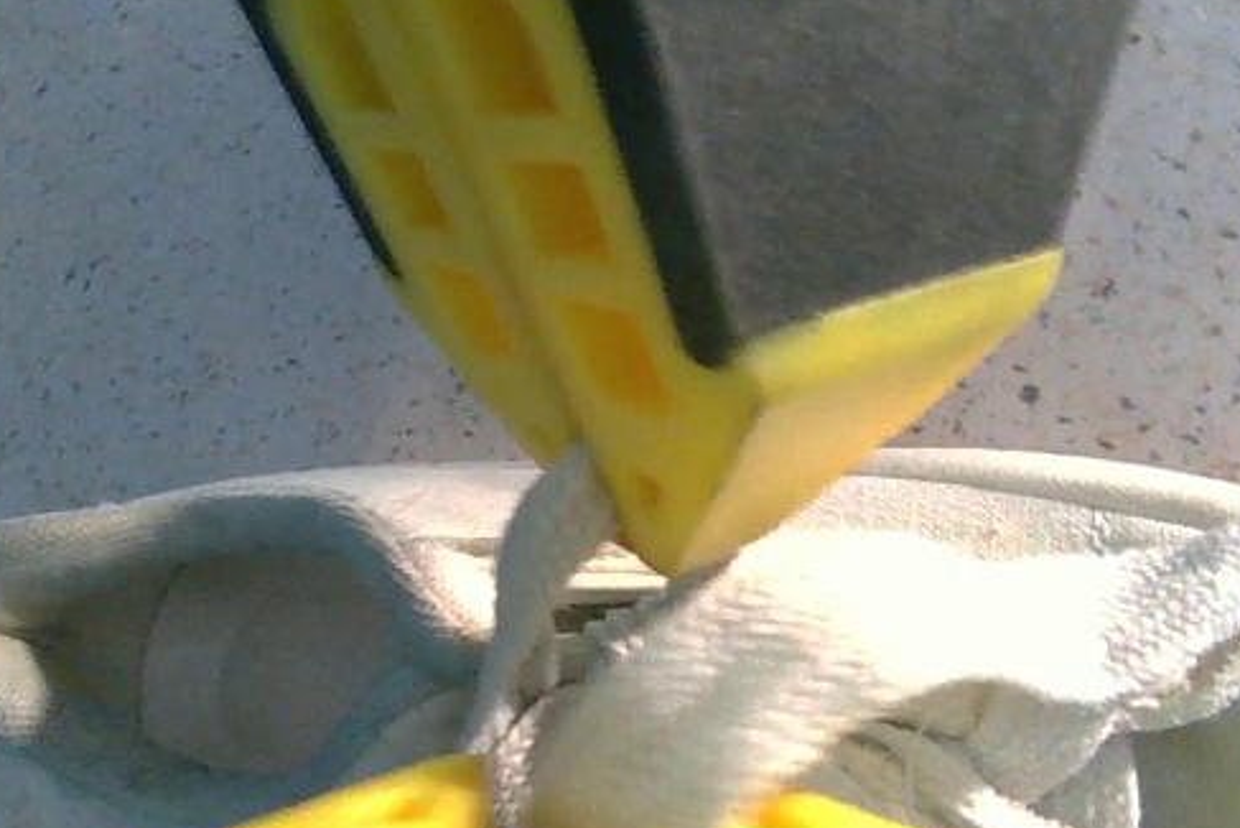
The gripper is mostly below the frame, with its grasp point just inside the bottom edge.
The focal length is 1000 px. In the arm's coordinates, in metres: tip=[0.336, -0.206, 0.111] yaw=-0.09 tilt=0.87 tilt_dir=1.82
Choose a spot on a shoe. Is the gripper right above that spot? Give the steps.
Shoe: pixel (1098, 673)
Spot straight below the gripper: (588, 821)
Error right in the picture ≈ 0.048 m
Error up in the picture ≈ 0.015 m
Picture right, in the arm's axes = (cos(yaw), sin(yaw)) = (cos(-0.09), sin(-0.09)) = (0.996, -0.090)
Picture up, in the arm's axes = (-sin(yaw), cos(yaw)) = (0.090, 0.996)
Move = error right · picture right + error up · picture up = 0.048 · (0.996, -0.090) + 0.015 · (0.090, 0.996) = (0.049, 0.011) m
Target = tip + move = (0.336, -0.206) + (0.049, 0.011) = (0.385, -0.195) m
Length of the move = √(0.049² + 0.011²) = 0.050 m
Lined up (within 0.02 m)? 0.050 ≥ 0.02, so no
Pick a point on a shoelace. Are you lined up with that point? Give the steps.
Shoelace: pixel (917, 681)
Spot straight below the gripper: (588, 821)
Error right in the picture ≈ 0.030 m
Error up in the picture ≈ 0.013 m
Picture right, in the arm's axes = (cos(yaw), sin(yaw)) = (cos(-0.09), sin(-0.09)) = (0.996, -0.090)
Picture up, in the arm's axes = (-sin(yaw), cos(yaw)) = (0.090, 0.996)
Move = error right · picture right + error up · picture up = 0.030 · (0.996, -0.090) + 0.013 · (0.090, 0.996) = (0.031, 0.010) m
Target = tip + move = (0.336, -0.206) + (0.031, 0.010) = (0.367, -0.196) m
Length of the move = √(0.031² + 0.010²) = 0.033 m
Lined up (within 0.02 m)? 0.033 ≥ 0.02, so no
